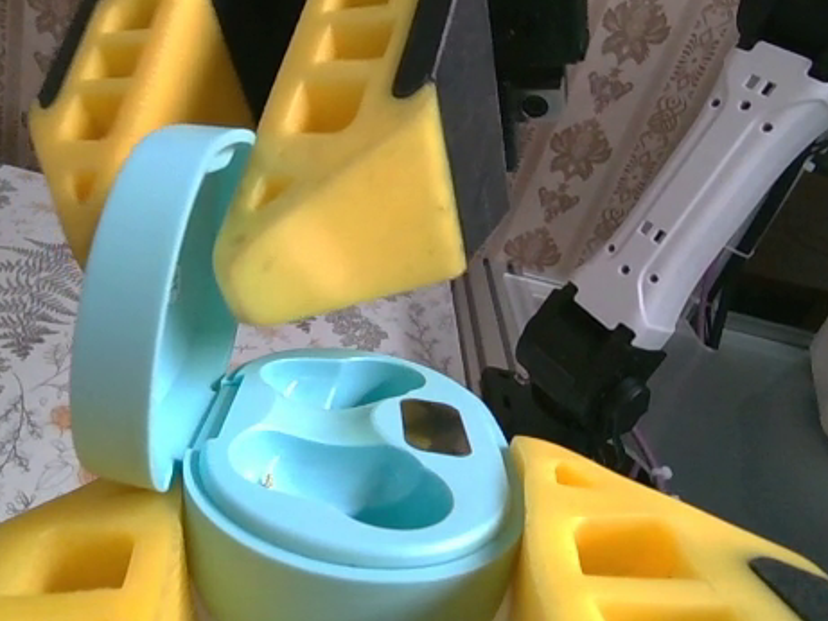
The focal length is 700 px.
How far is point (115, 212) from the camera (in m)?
0.065
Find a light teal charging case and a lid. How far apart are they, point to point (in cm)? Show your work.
Light teal charging case: at (352, 490), depth ~ 8.1 cm
Lid: at (121, 428), depth ~ 6.6 cm
Offset across the image ~ 2.5 cm
Depth offset = 8.1 - 6.6 = 1.5 cm
Distance = sqrt(offset across the image**2 + depth offset**2) = sqrt(2.5**2 + 1.5**2) = 2.9 cm
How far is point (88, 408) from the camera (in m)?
0.065
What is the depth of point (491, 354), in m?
0.657
